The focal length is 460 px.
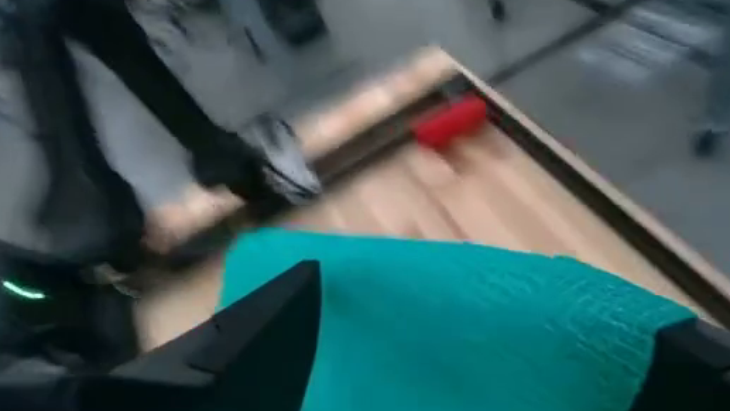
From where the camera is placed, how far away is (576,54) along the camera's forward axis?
1839 mm

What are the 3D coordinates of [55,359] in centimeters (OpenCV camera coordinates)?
(-20.5, 10.3, 31.4)

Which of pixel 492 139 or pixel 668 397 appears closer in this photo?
pixel 668 397

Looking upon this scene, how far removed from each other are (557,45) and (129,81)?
6.118 ft

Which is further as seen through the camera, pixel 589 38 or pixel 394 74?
pixel 589 38

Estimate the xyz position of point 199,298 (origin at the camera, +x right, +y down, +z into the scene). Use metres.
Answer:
(-0.243, 0.138, 0.689)

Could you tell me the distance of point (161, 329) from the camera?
0.678 metres

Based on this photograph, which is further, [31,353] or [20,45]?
[20,45]

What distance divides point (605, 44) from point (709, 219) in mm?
902

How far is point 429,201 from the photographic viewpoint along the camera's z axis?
25.31 inches

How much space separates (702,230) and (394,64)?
1.548 meters

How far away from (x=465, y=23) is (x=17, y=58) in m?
2.208

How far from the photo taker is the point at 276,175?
2.335 feet

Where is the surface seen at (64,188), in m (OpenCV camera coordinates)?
(-0.237, -0.013, 0.373)

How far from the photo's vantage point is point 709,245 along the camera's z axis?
120.7 centimetres

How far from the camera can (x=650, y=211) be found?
4.353 feet

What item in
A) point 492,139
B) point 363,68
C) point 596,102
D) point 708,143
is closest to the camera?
point 492,139

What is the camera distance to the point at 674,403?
6.5 centimetres

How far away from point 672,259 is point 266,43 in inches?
86.75

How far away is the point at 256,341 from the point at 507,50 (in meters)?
2.202

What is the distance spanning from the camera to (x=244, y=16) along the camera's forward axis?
218.2cm

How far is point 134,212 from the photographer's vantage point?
1.321ft

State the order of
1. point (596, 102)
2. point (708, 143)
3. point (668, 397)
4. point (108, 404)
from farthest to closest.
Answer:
point (596, 102)
point (708, 143)
point (668, 397)
point (108, 404)
